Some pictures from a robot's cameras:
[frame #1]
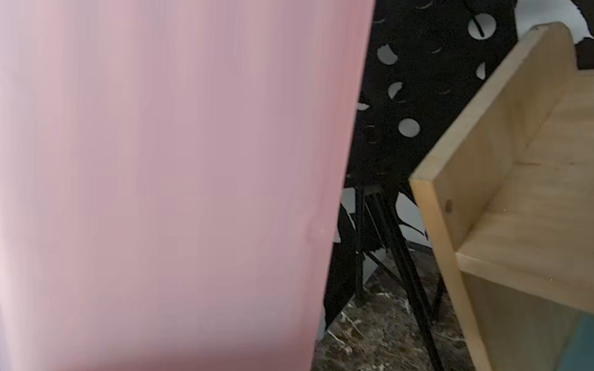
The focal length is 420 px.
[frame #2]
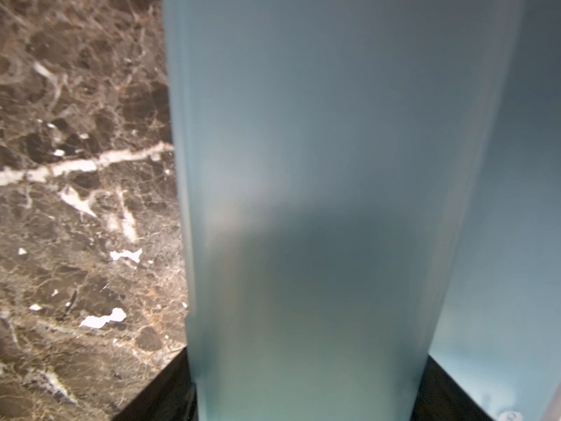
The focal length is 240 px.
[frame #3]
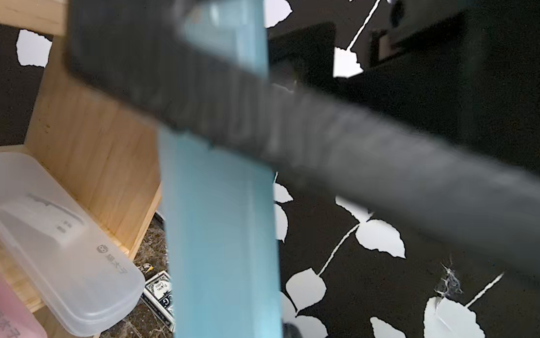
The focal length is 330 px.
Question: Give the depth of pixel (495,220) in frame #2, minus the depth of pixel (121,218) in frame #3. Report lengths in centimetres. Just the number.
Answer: -24.3

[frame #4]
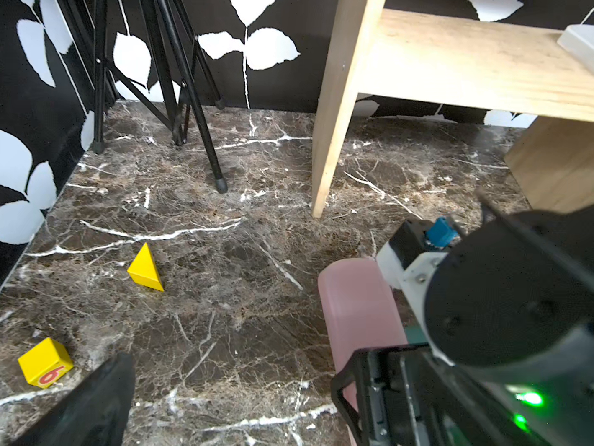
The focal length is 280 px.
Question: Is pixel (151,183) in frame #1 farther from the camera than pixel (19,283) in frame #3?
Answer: no

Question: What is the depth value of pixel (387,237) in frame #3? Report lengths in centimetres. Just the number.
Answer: 66.6

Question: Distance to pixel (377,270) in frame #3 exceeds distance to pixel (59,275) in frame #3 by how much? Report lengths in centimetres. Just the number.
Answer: 42.3

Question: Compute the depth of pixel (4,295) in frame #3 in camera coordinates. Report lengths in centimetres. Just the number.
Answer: 22.3

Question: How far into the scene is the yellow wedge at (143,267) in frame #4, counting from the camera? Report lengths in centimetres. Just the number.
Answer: 33.1

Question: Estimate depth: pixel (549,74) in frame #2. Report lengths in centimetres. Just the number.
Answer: 8.5

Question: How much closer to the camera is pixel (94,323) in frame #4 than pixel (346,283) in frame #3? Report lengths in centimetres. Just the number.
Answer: 39.3

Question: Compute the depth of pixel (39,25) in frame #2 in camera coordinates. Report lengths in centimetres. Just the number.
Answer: 11.2

